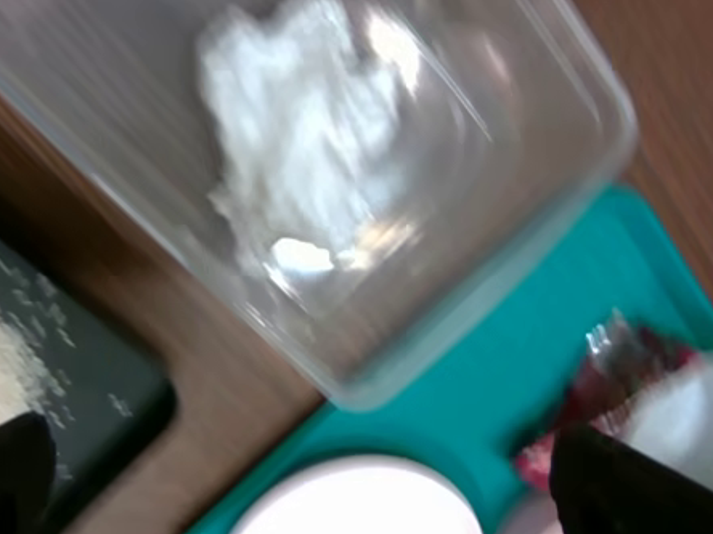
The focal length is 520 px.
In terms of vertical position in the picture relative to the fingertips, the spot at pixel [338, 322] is further up.
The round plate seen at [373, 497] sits 28.7 cm from the gripper's fingertips.
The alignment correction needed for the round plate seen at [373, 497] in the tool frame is 4.6 cm to the right and 22.6 cm down.
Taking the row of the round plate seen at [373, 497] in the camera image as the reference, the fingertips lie above it.
